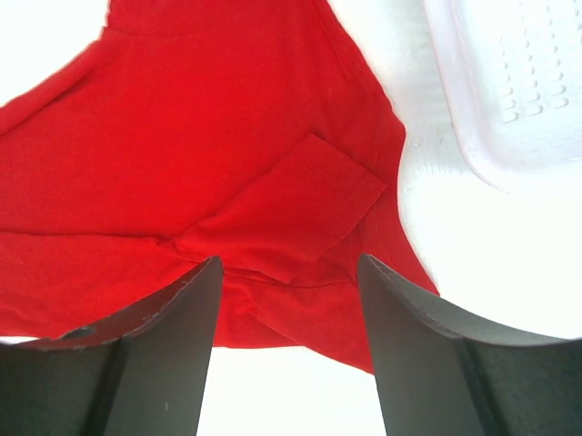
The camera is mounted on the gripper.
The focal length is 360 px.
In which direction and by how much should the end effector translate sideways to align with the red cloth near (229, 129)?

left by 0.057 m

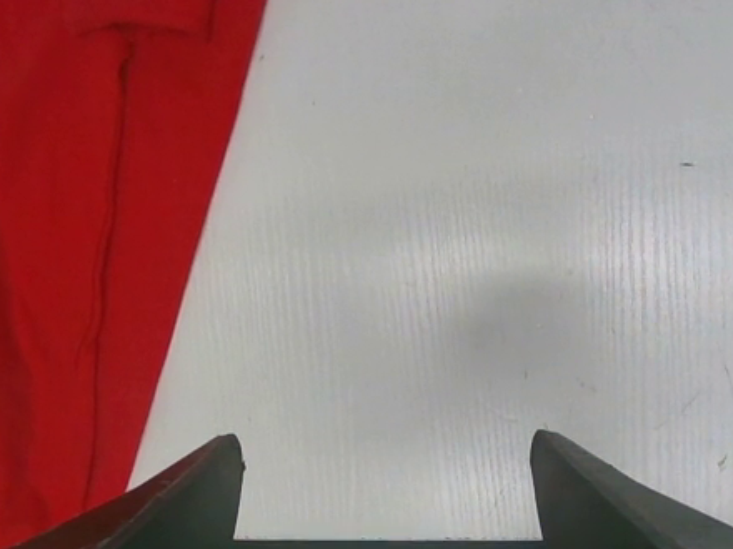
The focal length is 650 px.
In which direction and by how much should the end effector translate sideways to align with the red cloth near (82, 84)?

left by 0.162 m

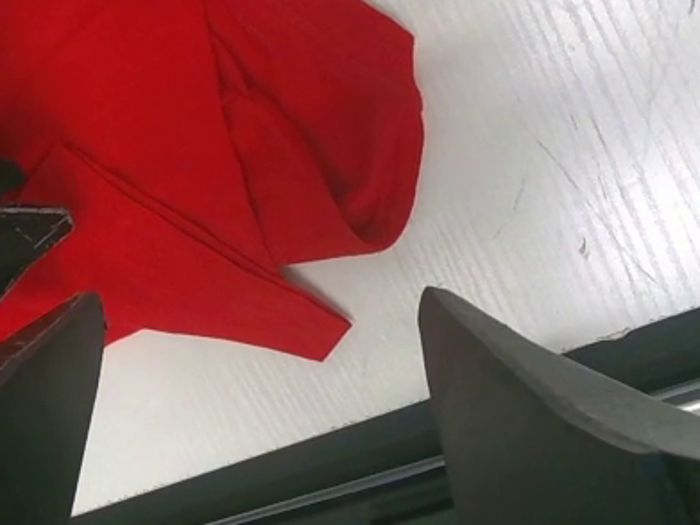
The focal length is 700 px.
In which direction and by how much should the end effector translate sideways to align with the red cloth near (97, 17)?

left by 0.072 m

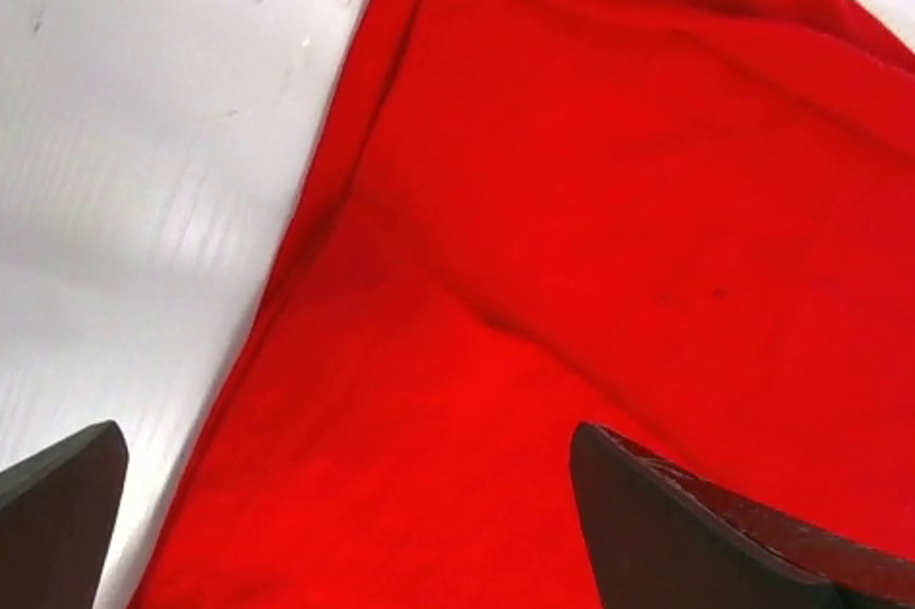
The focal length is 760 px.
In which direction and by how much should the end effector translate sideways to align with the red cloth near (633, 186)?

right by 0.081 m

